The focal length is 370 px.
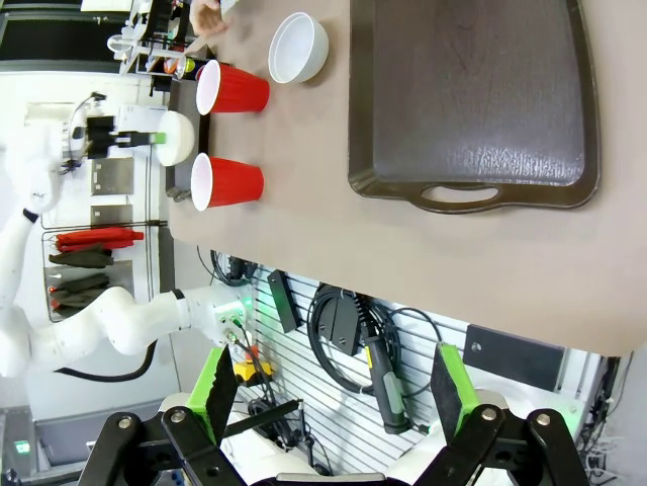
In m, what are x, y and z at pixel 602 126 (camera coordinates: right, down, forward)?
(0.229, -0.104, 0.235)

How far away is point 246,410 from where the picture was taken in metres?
1.031

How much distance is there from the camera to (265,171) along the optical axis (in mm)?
635

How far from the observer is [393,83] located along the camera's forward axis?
0.400 metres

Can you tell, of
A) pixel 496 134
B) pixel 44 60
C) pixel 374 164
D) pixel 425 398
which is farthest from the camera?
pixel 44 60

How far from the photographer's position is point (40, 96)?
2700 millimetres

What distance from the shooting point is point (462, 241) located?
359 millimetres

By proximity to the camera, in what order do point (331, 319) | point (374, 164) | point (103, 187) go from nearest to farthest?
point (374, 164)
point (331, 319)
point (103, 187)

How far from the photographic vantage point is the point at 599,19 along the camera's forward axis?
0.211 meters

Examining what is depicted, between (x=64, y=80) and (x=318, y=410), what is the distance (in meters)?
4.005

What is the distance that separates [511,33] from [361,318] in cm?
50.2

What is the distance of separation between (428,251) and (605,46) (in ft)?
0.927

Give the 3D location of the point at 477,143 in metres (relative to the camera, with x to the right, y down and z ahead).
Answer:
(0.147, -0.106, 0.331)

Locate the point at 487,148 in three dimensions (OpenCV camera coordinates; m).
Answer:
(0.154, -0.099, 0.324)

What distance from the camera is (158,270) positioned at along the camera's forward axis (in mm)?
4128

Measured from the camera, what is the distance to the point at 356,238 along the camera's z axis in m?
0.477

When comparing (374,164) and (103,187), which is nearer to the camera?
(374,164)

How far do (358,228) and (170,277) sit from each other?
418.8cm

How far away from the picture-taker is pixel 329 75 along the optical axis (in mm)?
488

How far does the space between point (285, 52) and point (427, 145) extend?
0.304 meters

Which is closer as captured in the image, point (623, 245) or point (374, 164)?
point (623, 245)

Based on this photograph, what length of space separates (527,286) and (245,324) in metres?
0.835

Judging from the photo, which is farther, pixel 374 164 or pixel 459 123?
pixel 374 164
